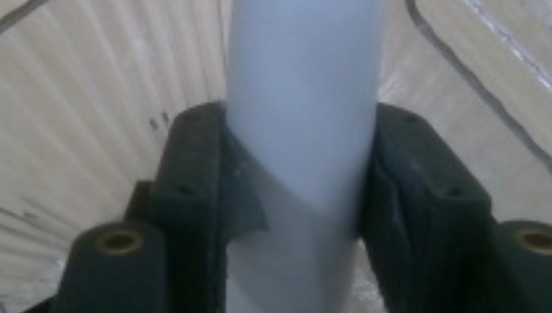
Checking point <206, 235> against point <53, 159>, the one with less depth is point <206, 235>.
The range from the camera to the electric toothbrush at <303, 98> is 3.3 inches.
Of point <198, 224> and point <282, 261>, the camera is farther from point <282, 261>.
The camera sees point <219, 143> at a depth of 3.5 inches.
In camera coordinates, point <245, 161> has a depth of 3.6 inches.
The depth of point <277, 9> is 3.1 inches.
